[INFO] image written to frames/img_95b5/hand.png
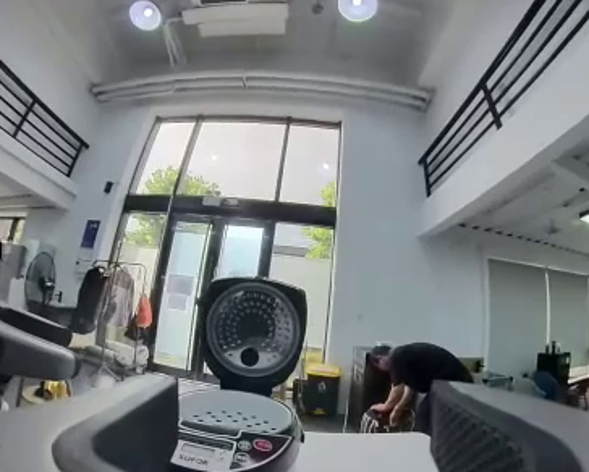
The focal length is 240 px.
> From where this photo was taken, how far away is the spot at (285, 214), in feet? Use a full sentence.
The spot at (285, 214) has a depth from the camera of 11.9 feet.
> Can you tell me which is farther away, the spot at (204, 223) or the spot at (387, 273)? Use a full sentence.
Between the spot at (204, 223) and the spot at (387, 273), the more distant from the lens is the spot at (204, 223).
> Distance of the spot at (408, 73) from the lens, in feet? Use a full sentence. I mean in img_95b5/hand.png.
From the lens, the spot at (408, 73) is about 12.3 feet away.
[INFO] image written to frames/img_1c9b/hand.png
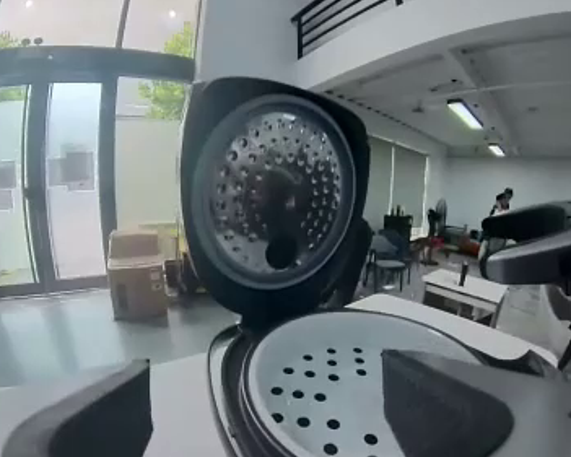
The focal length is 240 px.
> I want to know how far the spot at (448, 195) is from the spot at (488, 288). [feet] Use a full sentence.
The straight-line distance between the spot at (448, 195) and the spot at (488, 288) is 16.9 feet.
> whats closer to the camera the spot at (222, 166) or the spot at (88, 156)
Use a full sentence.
Between the spot at (222, 166) and the spot at (88, 156), the one more in the foreground is the spot at (222, 166).
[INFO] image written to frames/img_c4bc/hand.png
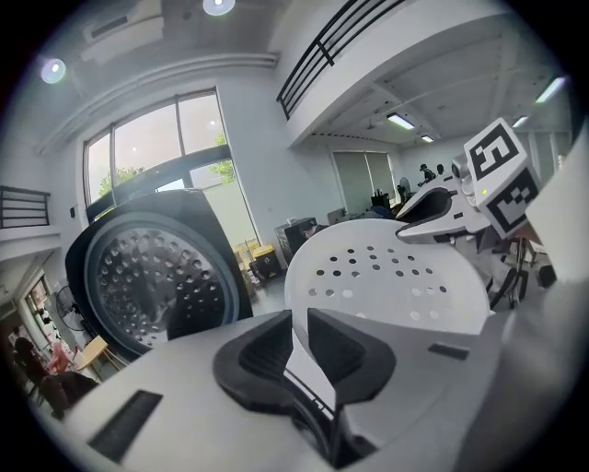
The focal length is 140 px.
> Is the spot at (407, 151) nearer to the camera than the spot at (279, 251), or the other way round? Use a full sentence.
Comparing the spot at (279, 251) and the spot at (407, 151), the smaller distance from the camera belongs to the spot at (279, 251).
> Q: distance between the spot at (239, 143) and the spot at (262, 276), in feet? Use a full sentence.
The spot at (239, 143) and the spot at (262, 276) sit about 8.3 feet from each other.
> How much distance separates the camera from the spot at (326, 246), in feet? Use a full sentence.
The depth of the spot at (326, 246) is 0.5 feet.
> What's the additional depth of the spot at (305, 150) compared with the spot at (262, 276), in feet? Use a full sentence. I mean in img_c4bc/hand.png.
The range offset of the spot at (305, 150) beyond the spot at (262, 276) is 1.4 feet.
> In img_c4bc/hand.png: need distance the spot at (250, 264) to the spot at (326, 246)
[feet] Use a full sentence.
The 3D distance between the spot at (250, 264) and the spot at (326, 246) comes to 8.8 feet.
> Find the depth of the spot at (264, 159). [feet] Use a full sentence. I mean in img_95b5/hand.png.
From the look of it, the spot at (264, 159) is 13.0 feet from the camera.
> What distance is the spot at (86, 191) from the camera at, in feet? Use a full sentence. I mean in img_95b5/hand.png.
From the look of it, the spot at (86, 191) is 11.5 feet from the camera.
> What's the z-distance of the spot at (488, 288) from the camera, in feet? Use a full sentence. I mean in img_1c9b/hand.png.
The estimated depth of the spot at (488, 288) from the camera is 5.2 feet.
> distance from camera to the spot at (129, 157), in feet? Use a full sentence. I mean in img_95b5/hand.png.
From the lens, the spot at (129, 157) is about 12.1 feet away.
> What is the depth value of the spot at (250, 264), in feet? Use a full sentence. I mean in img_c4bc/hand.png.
From the lens, the spot at (250, 264) is about 8.6 feet away.
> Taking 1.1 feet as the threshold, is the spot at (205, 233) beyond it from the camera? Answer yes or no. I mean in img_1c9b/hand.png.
No.
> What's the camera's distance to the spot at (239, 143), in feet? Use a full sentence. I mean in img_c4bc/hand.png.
Seen from the camera, the spot at (239, 143) lies at a depth of 7.4 feet.
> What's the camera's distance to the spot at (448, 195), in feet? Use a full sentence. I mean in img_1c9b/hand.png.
The distance from the camera to the spot at (448, 195) is 19.0 feet.
